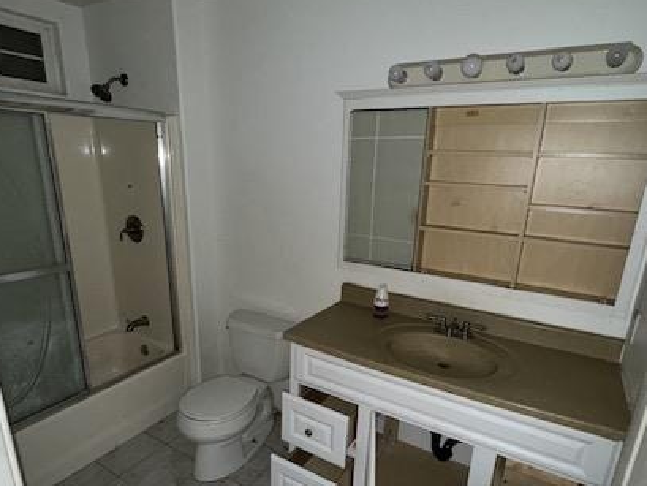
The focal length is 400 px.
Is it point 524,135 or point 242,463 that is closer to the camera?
point 524,135

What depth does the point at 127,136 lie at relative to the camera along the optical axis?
2.34 m

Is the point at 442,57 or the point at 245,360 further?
the point at 245,360

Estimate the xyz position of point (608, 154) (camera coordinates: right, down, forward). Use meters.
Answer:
(0.93, -0.28, 1.35)

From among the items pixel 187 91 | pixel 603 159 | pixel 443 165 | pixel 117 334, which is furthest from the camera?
pixel 117 334

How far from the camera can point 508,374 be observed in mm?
1279

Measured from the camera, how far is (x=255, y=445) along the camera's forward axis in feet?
6.57

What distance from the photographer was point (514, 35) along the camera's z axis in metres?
1.46

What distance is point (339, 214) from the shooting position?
189cm

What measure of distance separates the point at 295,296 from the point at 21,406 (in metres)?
1.36

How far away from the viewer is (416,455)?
1735 mm

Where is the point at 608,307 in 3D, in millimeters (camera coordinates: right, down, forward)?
(980, 233, 1369)

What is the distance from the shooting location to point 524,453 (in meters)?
1.13

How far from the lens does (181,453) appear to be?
6.41 ft

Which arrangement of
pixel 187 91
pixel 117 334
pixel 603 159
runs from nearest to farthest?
pixel 603 159 → pixel 187 91 → pixel 117 334

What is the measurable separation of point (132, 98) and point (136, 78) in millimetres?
114

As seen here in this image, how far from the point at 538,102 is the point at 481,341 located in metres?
0.87

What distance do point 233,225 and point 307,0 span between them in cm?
112

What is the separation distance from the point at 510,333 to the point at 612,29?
1.04 metres

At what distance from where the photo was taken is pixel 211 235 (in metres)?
2.32

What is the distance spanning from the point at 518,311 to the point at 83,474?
2.11m

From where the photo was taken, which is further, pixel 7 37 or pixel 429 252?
pixel 7 37

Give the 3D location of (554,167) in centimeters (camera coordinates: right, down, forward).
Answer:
(80, -25, 143)
